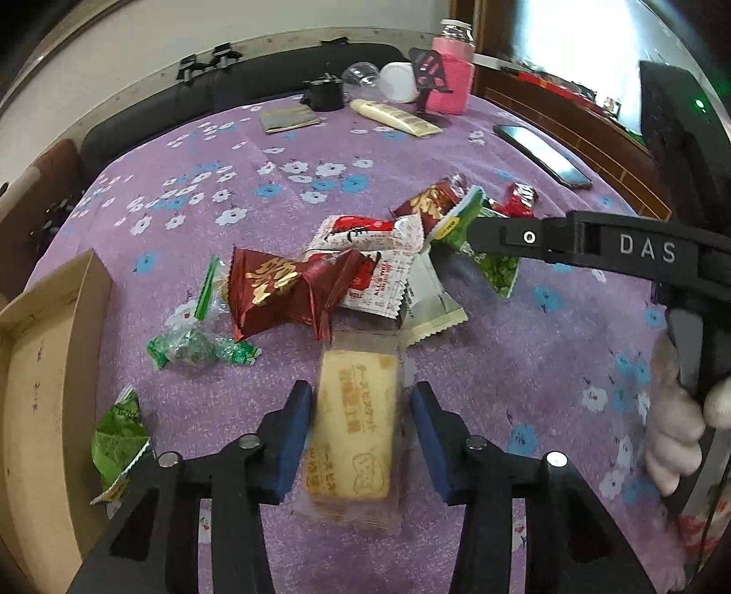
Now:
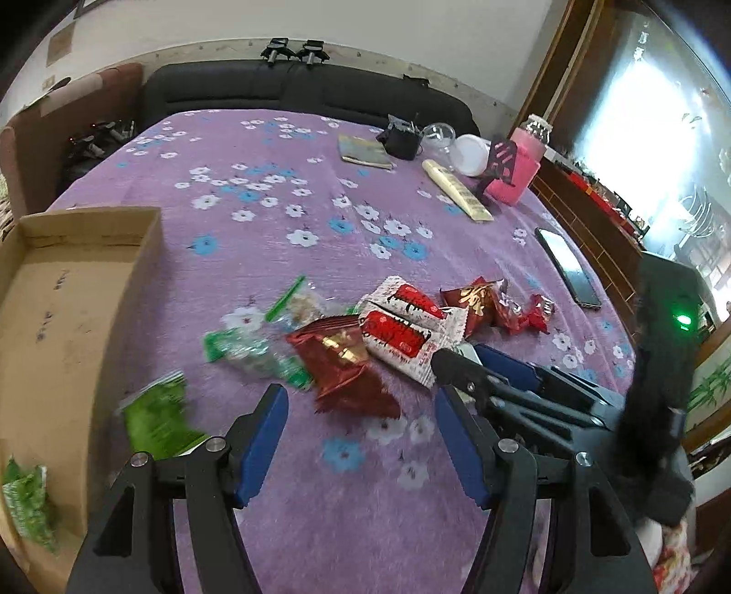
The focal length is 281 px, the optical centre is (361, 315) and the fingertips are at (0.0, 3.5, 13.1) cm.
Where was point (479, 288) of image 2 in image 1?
[429, 189]
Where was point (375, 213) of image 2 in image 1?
[304, 165]
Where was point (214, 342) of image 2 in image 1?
[154, 347]
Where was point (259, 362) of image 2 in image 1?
[194, 351]
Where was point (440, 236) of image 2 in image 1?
[381, 161]
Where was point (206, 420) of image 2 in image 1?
[167, 426]
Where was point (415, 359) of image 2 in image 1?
[368, 290]
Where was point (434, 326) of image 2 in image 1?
[386, 242]
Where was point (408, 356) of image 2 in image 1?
[358, 289]
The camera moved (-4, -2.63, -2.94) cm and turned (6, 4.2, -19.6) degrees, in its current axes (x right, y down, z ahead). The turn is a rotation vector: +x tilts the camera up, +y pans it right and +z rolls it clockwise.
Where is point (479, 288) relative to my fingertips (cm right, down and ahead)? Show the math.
Match in image 1: (429, 189)
Lens distortion: small
Corrected for the turn = (429, 189) rotated by (-6, -4.2, 19.6) degrees = (437, 249)
Parallax in x = 437 - 479 = -42 px
Pixels from centre = 437 - 361 = 76 px
Depth = (focal length * move right - pixels from centre * move ahead) / parallax = (281 * (-4) - 76 * (-2.94)) / (-42) = (-1124 - (-223.44)) / (-42) = -900.56 / (-42) = 21.4 cm
Right of the camera ≈ 9.7 cm
Down from the camera ≈ -2.3 cm
Offset = (right, down, depth) - fingertips = (9.7, -2.3, 21.4) - (0.0, 3.5, 13.1) = (9.7, -5.8, 8.3) cm
Between the fingers? no
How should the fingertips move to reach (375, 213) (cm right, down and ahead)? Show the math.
Match in image 1: (304, 165)
Lens distortion: large, but it has little effect on this depth
Corrected for the turn = (304, 165) rotated by (-6, -4.2, 19.6) degrees = (333, 186)
Parallax in x = 333 - 375 = -42 px
Pixels from centre = 333 - 361 = -28 px
Depth = (focal length * move right - pixels from centre * move ahead) / parallax = (281 * (-4) - (-28) * (-2.94)) / (-42) = (-1124 - 82.32) / (-42) = -1206.32 / (-42) = 28.7 cm
Right of the camera ≈ 1.5 cm
Down from the camera ≈ -10.9 cm
Offset = (right, down, depth) - fingertips = (1.5, -10.9, 28.7) - (0.0, 3.5, 13.1) = (1.5, -14.4, 15.6) cm
Between the fingers? no
